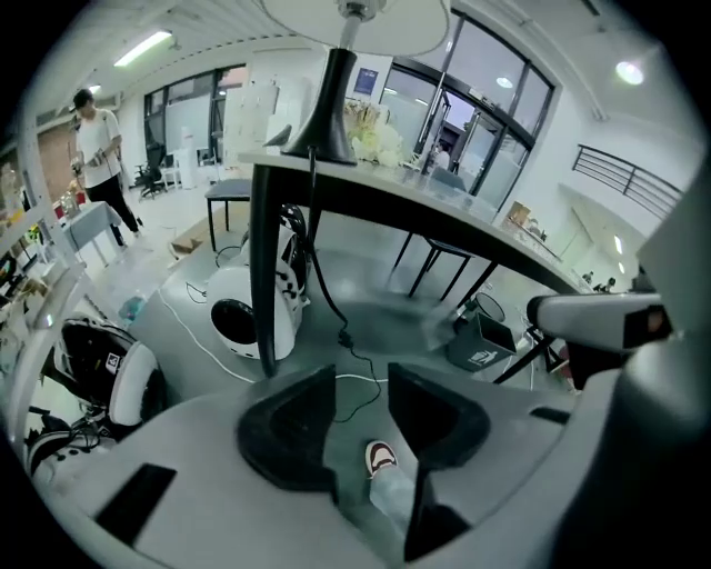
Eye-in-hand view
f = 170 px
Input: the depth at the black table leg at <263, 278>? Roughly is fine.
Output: Roughly 26 centimeters.
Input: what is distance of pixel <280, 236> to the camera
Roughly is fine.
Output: Roughly 58 centimeters.
